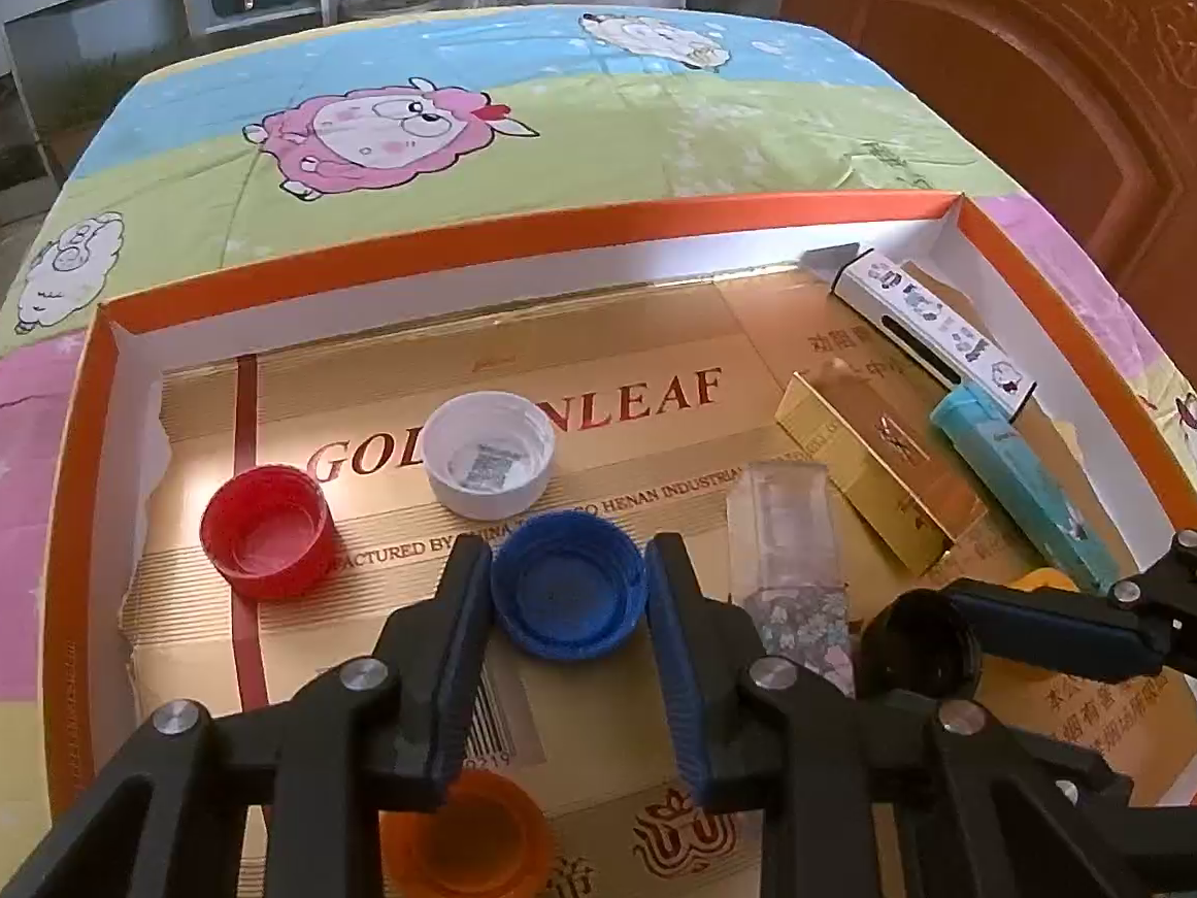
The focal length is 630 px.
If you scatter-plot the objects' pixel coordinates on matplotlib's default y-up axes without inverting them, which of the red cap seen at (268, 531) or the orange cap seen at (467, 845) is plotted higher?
the orange cap
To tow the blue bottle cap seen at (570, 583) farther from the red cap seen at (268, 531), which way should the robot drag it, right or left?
right
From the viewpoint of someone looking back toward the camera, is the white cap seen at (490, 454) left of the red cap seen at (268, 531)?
yes
